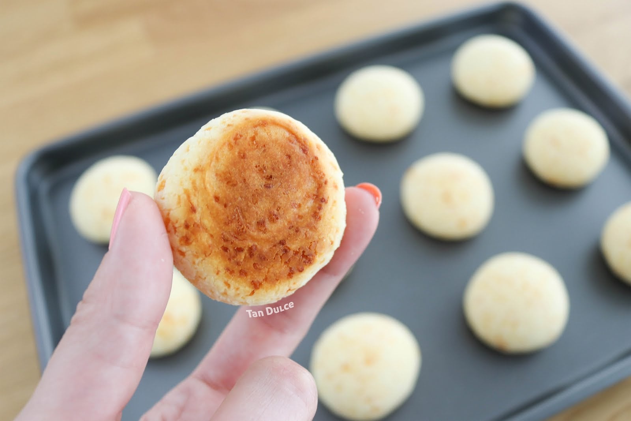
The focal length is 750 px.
> Need the closer of the pale round dough ball at 517,303 and the round bread roll at 251,206 to the camera.
the round bread roll
> check: width of the pale round dough ball at 517,303 < 2cm?
no
> Ignore everything else; how wide is the round bread roll at 251,206?
approximately 5.5cm
